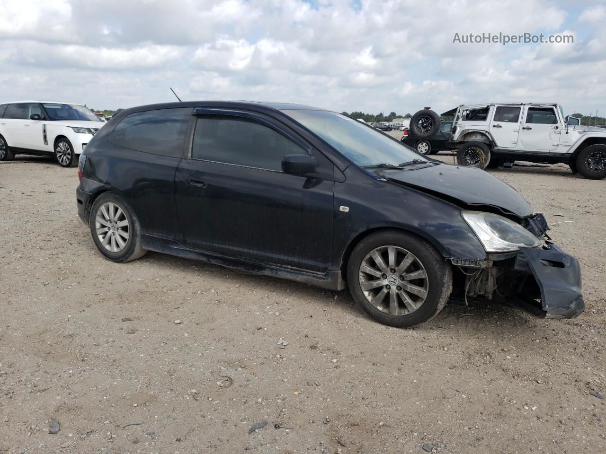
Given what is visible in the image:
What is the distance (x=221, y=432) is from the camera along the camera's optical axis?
2623 mm

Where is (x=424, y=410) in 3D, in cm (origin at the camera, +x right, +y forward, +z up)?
(67, 285, -101)

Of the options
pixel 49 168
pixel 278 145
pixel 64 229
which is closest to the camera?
pixel 278 145

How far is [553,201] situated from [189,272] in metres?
7.58

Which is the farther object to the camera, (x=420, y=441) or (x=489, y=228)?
(x=489, y=228)

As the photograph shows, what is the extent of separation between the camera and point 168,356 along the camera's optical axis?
3.39m

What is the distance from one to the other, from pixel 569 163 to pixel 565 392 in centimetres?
1307

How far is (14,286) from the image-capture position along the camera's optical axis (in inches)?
180

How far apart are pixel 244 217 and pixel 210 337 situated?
42.2 inches

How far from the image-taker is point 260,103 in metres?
4.50

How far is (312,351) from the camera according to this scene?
3.50 meters

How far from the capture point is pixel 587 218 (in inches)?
317

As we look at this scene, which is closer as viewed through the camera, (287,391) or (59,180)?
(287,391)

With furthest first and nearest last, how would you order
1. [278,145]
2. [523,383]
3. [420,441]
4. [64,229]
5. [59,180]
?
[59,180] → [64,229] → [278,145] → [523,383] → [420,441]

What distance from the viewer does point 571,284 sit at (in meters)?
3.32

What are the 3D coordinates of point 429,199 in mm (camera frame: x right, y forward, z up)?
(898, 3658, 196)

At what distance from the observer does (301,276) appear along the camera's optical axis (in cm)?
412

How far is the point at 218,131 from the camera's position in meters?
4.53

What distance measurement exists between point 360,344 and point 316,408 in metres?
0.83

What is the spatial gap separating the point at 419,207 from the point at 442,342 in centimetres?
96

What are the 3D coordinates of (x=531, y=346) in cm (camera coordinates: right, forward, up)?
(158, 357, -83)

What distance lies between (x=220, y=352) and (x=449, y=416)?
4.97ft

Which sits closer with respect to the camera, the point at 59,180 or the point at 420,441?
the point at 420,441
